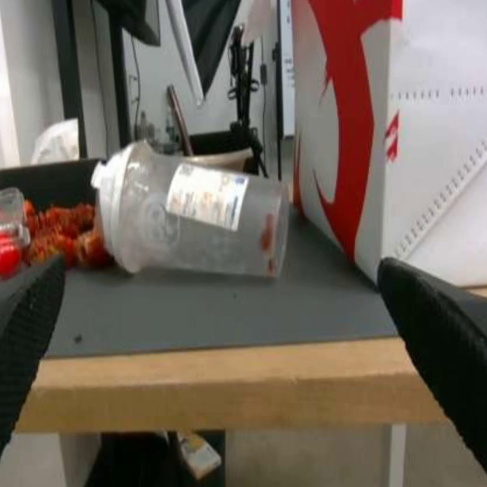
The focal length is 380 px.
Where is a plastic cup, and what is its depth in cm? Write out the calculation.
Location: (172, 213)
Opposite edges: (98, 206), (288, 211)
Size in the image = √((288 - 98)² + (211 - 206)²) = 190 px
True size ≈ 16.1 cm
Distance = focal length × true size / size in the image = 380 × 16.1 / 190 = 32.2 cm
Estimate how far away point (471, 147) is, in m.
0.23
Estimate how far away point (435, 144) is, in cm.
23.3
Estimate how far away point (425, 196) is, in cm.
23.7
